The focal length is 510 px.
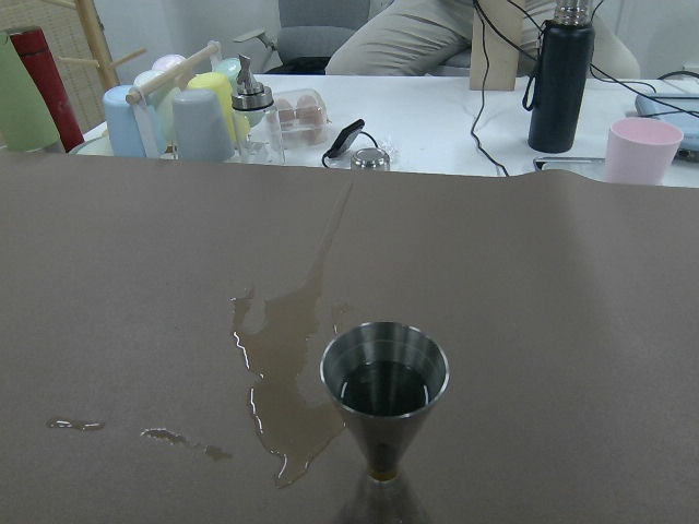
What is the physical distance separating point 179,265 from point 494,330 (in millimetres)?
270

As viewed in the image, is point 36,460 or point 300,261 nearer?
point 36,460

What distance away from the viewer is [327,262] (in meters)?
0.437

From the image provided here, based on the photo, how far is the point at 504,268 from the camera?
1.369 ft

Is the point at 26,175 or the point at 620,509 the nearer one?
the point at 620,509

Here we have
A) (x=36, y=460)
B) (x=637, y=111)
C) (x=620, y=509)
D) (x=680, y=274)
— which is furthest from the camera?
(x=637, y=111)

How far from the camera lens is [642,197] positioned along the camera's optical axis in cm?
49.3

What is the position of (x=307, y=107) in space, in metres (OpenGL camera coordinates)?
(-0.073, 0.271, -0.874)

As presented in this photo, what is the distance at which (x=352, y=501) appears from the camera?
0.873 feet

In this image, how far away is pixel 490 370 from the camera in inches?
13.06

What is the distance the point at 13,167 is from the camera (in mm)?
637

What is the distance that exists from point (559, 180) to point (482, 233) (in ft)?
0.419

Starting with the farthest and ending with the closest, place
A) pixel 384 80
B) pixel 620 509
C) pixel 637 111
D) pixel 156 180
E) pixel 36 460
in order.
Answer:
pixel 384 80, pixel 637 111, pixel 156 180, pixel 36 460, pixel 620 509

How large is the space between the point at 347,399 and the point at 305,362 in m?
0.144

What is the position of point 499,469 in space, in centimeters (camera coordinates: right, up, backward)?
(8.1, -11.2, -27.6)

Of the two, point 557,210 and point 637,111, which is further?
point 637,111

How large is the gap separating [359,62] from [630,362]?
1.082 metres

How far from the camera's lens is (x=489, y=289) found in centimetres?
39.7

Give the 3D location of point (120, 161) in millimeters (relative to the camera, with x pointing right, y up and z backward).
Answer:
(-286, 130, -634)

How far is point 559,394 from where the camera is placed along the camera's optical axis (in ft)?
1.028

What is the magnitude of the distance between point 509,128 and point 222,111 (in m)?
0.514

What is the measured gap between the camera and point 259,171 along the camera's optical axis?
587 mm

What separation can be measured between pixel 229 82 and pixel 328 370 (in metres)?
0.616
